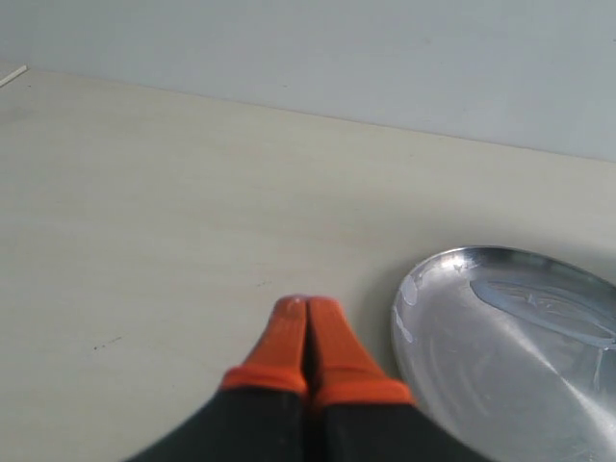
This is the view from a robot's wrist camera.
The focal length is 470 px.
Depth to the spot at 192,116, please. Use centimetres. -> 59.9cm
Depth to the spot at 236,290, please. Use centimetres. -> 36.4cm
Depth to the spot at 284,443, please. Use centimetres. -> 6.2cm
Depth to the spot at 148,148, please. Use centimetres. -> 51.7cm
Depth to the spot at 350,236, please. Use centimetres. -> 44.4cm
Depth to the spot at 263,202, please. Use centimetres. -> 46.7cm
